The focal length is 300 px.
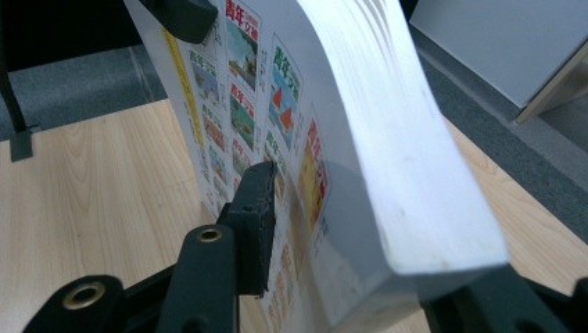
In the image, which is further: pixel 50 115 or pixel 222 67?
pixel 50 115

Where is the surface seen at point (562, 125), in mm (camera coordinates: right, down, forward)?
(1215, -184, 1346)

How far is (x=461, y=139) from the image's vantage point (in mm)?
415

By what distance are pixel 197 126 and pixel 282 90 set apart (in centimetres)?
12.4

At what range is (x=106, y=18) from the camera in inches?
46.59

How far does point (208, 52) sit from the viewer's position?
0.139m

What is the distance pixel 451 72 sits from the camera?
150.9 centimetres

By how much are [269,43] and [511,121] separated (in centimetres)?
159.2

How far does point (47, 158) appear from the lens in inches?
13.63

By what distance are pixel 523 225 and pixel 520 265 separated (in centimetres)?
5.3

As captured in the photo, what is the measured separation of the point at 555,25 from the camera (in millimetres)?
1088

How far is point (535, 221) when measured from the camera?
0.346 m

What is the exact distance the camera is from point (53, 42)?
1.157 m

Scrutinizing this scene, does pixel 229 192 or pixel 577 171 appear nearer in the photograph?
pixel 229 192

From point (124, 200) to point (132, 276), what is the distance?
86mm

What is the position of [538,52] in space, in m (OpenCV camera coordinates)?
(0.958, -0.446, 1.163)

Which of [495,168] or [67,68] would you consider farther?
[67,68]

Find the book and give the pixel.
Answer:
(388,139)
